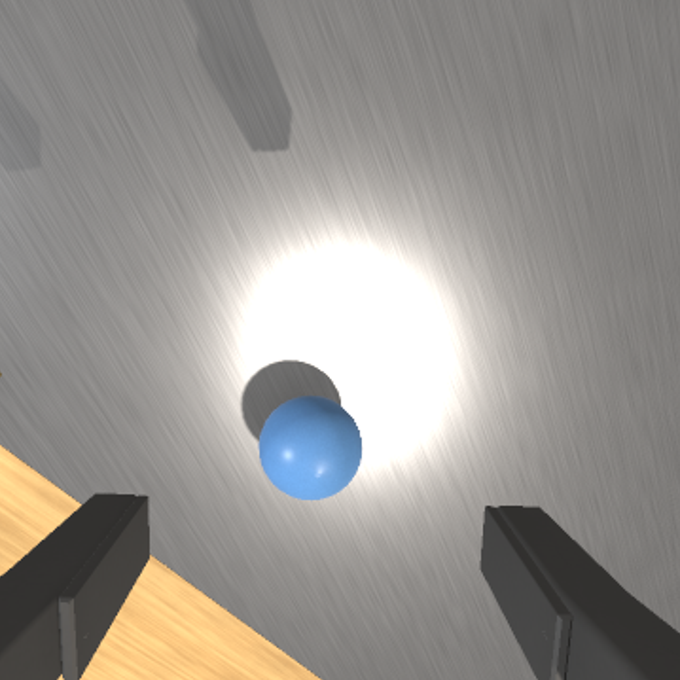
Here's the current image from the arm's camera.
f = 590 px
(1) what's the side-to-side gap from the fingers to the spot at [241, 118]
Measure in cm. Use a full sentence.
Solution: The off-center distance of the spot at [241, 118] from the gripper centerline is 2.8 centimetres left.
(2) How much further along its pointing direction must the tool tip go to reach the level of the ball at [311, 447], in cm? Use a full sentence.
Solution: Moving straight along its axis, the tool tip reaches the level of the ball at [311, 447] after 10.6 centimetres.
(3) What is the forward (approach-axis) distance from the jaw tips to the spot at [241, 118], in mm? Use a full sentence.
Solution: Looking down the gripper's axis, the fingertips are behind the spot at [241, 118] by 118 millimetres.
